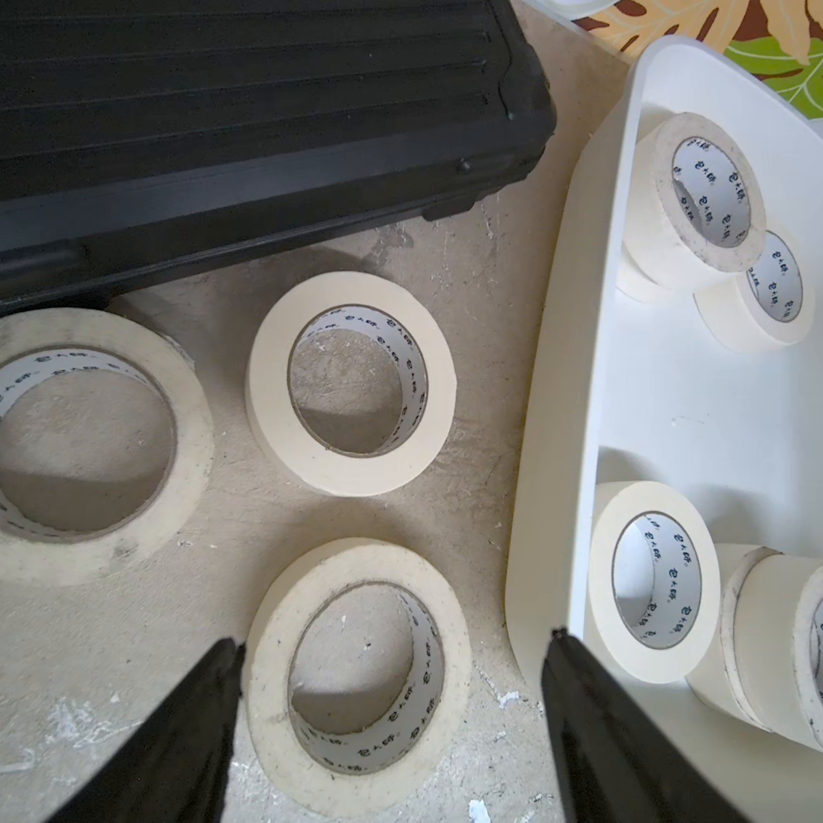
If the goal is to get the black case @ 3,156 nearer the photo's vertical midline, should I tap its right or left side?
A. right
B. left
B
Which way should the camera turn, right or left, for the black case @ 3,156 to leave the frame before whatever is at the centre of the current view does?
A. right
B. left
A
